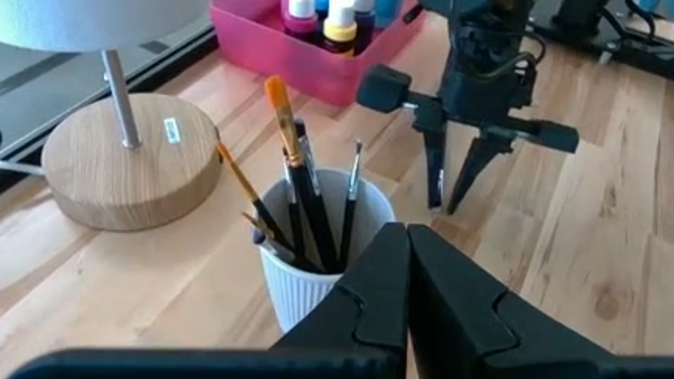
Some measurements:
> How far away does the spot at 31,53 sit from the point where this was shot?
201.9 centimetres, roughly.
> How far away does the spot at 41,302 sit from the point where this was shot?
36.5 centimetres, roughly.
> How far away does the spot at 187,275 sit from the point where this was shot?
38.8 centimetres, roughly.
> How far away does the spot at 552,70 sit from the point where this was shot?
63.1 centimetres, roughly.
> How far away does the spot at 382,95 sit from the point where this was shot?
42.8 centimetres, roughly.
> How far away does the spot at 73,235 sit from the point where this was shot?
40.3 centimetres, roughly.
